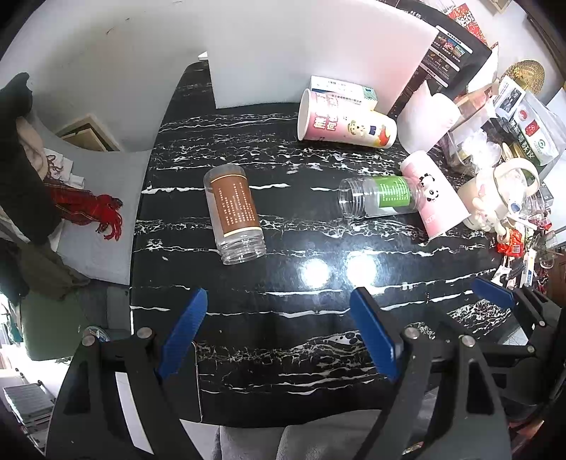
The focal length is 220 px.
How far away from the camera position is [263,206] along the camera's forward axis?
0.32 metres

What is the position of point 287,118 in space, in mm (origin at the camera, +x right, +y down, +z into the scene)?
(15, -201, 370)

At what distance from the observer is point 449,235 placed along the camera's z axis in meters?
0.32

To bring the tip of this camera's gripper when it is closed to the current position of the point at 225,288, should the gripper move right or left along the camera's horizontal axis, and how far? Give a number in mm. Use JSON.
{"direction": "left", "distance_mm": 74}

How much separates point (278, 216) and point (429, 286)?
0.921 ft

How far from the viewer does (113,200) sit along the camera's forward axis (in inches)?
23.41

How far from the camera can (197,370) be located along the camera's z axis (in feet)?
0.80

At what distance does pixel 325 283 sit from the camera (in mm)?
290

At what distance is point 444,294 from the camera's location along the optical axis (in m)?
0.29

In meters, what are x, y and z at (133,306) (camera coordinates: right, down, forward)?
(-0.225, 0.122, 0.263)

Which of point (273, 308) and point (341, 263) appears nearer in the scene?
point (273, 308)

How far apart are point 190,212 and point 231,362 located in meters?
0.23

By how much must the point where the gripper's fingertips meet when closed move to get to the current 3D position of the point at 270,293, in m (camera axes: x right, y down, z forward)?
(-0.012, 0.055, 0.153)

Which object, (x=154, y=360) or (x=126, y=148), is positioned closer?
(x=154, y=360)

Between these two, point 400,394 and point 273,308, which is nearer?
point 400,394

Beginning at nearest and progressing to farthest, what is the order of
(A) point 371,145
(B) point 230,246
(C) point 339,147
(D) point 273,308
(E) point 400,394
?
(E) point 400,394 < (B) point 230,246 < (D) point 273,308 < (A) point 371,145 < (C) point 339,147

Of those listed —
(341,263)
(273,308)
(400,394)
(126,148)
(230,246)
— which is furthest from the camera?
(126,148)

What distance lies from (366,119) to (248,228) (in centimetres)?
25.0

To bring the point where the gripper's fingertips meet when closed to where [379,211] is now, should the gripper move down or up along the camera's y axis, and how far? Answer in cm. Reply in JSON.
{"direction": "up", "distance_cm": 5.7}

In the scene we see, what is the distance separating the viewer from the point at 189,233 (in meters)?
0.30

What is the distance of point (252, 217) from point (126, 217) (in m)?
0.58

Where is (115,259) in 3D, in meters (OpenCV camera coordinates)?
(-0.534, 0.107, 0.558)

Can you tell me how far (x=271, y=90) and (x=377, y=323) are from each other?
403mm

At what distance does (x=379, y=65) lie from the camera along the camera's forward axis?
0.26 m

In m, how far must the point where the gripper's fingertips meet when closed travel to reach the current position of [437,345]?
0.10

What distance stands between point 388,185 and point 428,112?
0.576 ft

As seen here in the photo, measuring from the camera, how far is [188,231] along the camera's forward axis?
0.30 meters
